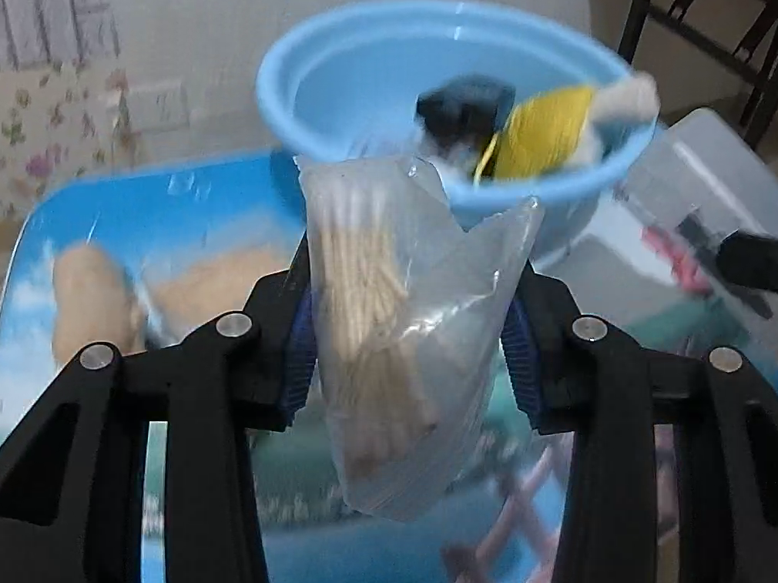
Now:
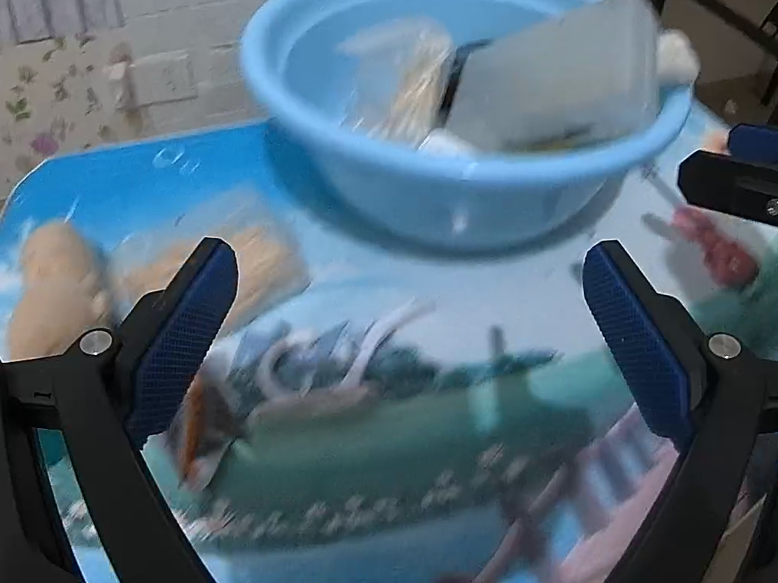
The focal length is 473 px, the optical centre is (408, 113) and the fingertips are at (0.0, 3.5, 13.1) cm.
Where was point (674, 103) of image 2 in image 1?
[638, 135]
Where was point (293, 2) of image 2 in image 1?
[301, 41]
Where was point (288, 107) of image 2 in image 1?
[303, 140]
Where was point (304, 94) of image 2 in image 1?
[314, 128]
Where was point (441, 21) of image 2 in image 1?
[435, 60]
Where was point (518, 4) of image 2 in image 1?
[504, 44]
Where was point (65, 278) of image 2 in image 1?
[101, 294]
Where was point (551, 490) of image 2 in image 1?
[540, 469]
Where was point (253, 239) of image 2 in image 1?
[273, 258]
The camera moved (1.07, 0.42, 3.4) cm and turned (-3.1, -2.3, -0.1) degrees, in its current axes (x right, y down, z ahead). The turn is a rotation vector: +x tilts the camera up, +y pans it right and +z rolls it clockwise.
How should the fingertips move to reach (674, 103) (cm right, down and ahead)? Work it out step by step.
In image 1: (638, 135)
Lens distortion: too large to triangulate
Estimated depth: about 20.4 cm
Right of the camera: about 12.9 cm
Down from the camera: about -0.5 cm
Offset = (right, down, depth) - fingertips = (12.9, -0.5, 20.4) - (0.0, 3.5, 13.1) = (12.9, -4.0, 7.3) cm
Between the fingers? no
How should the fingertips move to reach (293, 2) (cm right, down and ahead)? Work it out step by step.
In image 1: (301, 41)
Lens distortion: small
With the camera's turn undone = (301, 41) rotated by (3.1, 2.3, 0.1) degrees = (320, 15)
Parallax in x = 320 - 293 = 27 px
Pixels from centre = 320 - 408 = -88 px
Depth = (focal length * move right - pixels from centre * move ahead) / parallax = (473 * 1.07 - (-88) * 3.4) / 27 = (506.11 - (-299.2)) / 27 = 805.31 / 27 = 29.8 cm
Right of the camera: about -7.5 cm
Down from the camera: about -7.3 cm
Offset = (right, down, depth) - fingertips = (-7.5, -7.3, 29.8) - (0.0, 3.5, 13.1) = (-7.5, -10.8, 16.7) cm
Between the fingers? no
